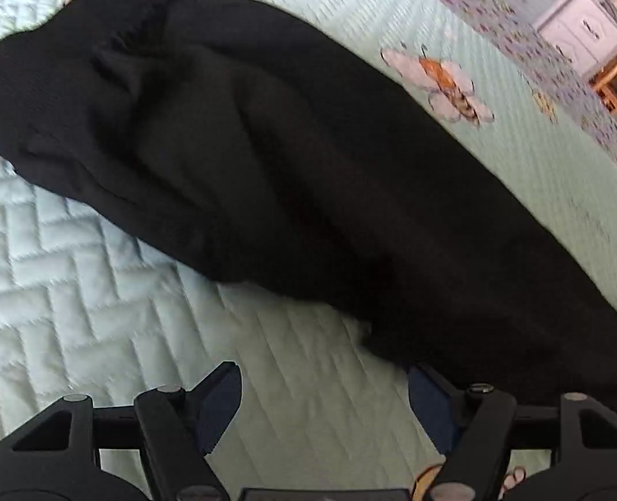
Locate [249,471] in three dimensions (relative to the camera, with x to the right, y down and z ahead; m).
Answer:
(-0.025, 0.090, 0.158)

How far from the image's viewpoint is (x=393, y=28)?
0.486 meters

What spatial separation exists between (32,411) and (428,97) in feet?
1.416

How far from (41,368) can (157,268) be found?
69 millimetres

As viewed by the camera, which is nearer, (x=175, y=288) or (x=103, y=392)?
(x=103, y=392)

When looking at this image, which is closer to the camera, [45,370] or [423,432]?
[45,370]

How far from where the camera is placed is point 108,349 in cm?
15.5

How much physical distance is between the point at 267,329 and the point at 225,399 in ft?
0.259

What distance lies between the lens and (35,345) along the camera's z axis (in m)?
0.140

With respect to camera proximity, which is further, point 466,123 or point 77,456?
point 466,123

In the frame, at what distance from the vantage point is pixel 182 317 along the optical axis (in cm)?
17.9

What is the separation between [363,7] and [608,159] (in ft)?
2.327

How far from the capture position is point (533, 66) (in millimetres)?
873

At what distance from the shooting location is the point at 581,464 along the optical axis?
57 mm

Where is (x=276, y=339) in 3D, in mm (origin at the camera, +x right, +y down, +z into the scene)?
(-15, 41, 197)

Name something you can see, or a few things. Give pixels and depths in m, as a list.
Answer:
- pale green quilted bedspread (14, 278): 0.148 m

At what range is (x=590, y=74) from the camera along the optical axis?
1978mm

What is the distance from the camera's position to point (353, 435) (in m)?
0.190
